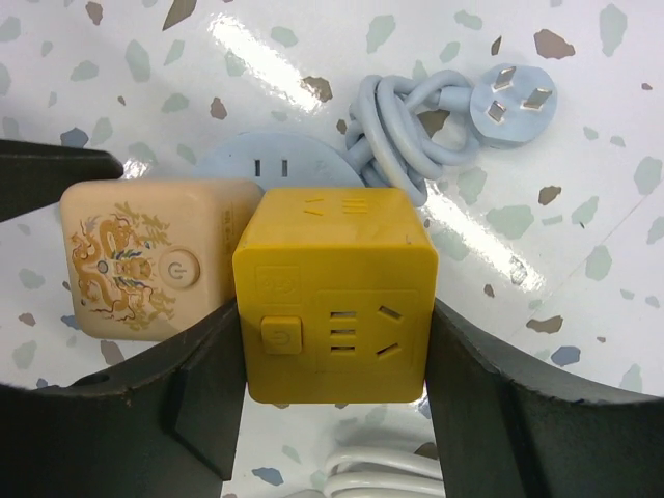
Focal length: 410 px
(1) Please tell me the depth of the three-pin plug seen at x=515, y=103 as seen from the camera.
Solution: Maybe 19.2 centimeters.
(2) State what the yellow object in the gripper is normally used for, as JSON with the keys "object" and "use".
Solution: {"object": "yellow cube-shaped power socket", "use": "supplying mains electricity to devices plugged into it"}
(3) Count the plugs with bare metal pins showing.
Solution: There is one plug with its metal pins showing.
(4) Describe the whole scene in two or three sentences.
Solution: A dark gripper is around a yellow cube with socket slots, above a pale speckled surface. Beside it are a peach-coloured block decorated with a golden dragon and a round pale blue socket with a bundled cord. Part of a coiled whitish cable shows at the bottom edge.
